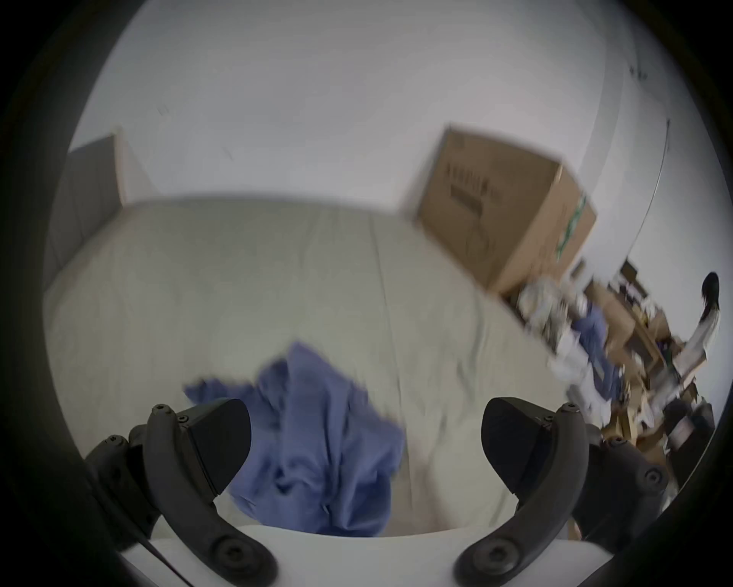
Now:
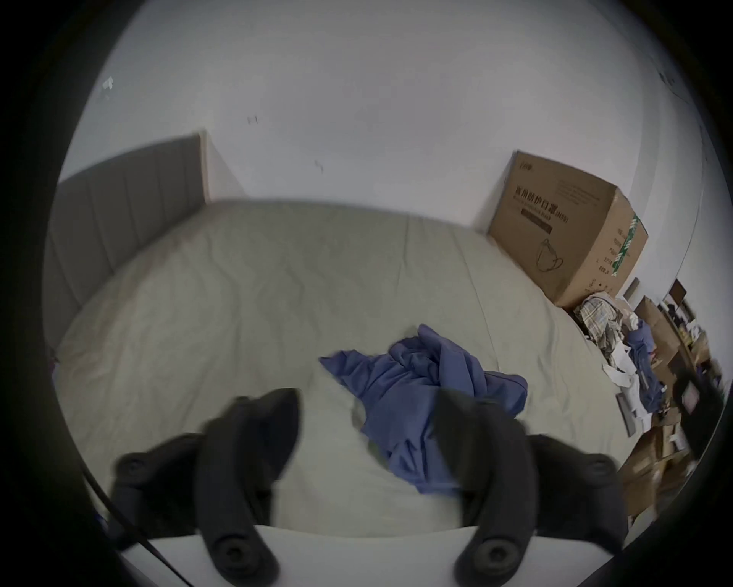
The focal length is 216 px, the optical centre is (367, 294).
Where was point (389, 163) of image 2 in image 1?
[306, 141]
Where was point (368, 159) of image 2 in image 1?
[280, 138]
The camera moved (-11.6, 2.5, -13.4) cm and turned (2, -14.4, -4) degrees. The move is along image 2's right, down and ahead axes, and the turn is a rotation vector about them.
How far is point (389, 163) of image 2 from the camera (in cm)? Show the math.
Same point in image 1: (306, 141)
Lens distortion: too large to triangulate
Estimated depth ≈ 84.5 cm
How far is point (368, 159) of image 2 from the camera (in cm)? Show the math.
Same point in image 1: (280, 138)
Lens distortion: too large to triangulate
Estimated depth ≈ 83.4 cm
